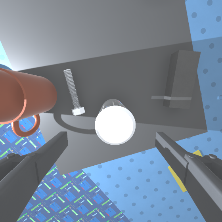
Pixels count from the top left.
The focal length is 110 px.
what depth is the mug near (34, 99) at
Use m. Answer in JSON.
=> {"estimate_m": 0.188}
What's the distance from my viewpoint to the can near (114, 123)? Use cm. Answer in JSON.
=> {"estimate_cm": 14.2}
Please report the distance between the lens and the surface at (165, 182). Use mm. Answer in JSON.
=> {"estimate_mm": 312}
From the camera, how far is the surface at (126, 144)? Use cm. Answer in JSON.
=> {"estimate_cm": 29.1}
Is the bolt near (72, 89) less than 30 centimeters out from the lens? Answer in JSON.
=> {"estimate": true}
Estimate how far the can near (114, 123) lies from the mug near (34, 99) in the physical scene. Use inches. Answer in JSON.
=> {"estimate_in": 5.6}
